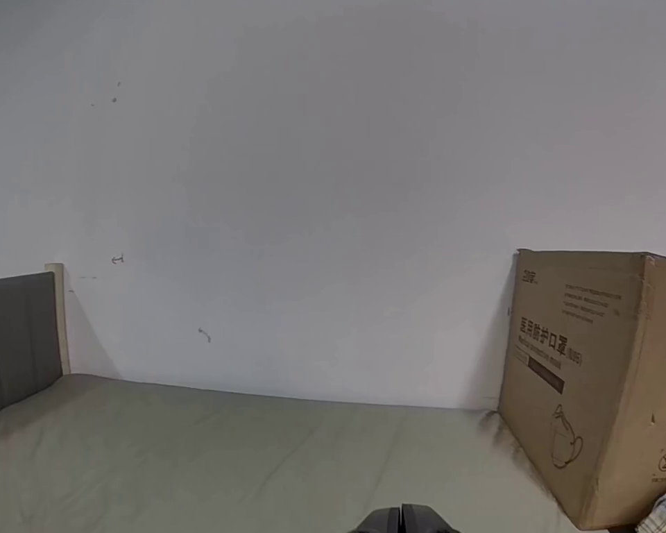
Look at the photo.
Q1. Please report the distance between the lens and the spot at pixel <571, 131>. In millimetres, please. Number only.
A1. 1025

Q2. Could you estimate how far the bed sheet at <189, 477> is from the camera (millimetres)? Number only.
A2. 667

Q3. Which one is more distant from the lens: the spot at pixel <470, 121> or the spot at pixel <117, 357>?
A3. spot at pixel <117, 357>

